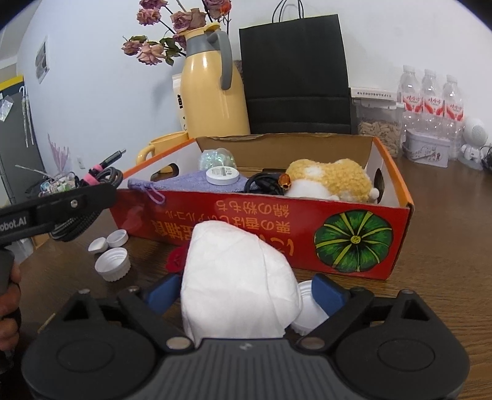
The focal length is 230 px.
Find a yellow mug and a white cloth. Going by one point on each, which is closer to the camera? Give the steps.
Yellow mug: pixel (166, 142), depth: about 45.6 cm
White cloth: pixel (240, 290), depth: about 13.7 cm
Compare the depths: 13.7 < 45.6
Closer to the camera: white cloth
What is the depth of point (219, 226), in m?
0.18
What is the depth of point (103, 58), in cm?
72.7
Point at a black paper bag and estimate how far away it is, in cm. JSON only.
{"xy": [294, 66], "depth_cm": 42.4}
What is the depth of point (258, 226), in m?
0.18
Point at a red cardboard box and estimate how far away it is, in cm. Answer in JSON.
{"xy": [357, 239], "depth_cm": 15.0}
